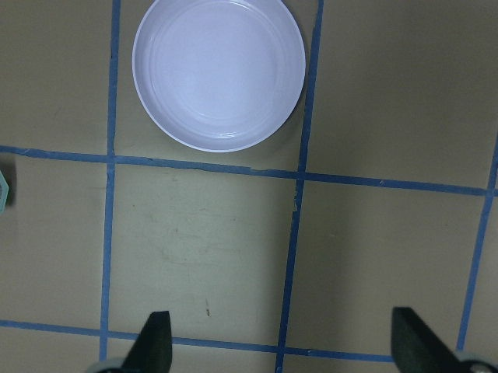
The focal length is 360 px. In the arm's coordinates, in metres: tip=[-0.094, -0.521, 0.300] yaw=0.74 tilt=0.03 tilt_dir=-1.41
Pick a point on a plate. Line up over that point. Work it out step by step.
Plate: at (220, 64)
Spot straight below the gripper: (264, 201)
Error right in the picture ≈ -0.052 m
Error up in the picture ≈ 0.172 m
Picture right, in the arm's axes = (cos(yaw), sin(yaw)) = (cos(0.74), sin(0.74)) = (0.738, 0.674)
Picture up, in the arm's axes = (-sin(yaw), cos(yaw)) = (-0.674, 0.738)
Move = error right × picture right + error up × picture up = -0.052 × (0.738, 0.674) + 0.172 × (-0.674, 0.738) = (-0.154, 0.092) m
New position = tip + move = (-0.094, -0.521) + (-0.154, 0.092) = (-0.248, -0.429) m
Length of the move = √((-0.154)² + 0.092²) = 0.179 m
Lined up already (within 0.02 m)? 0.179 ≥ 0.02, so no
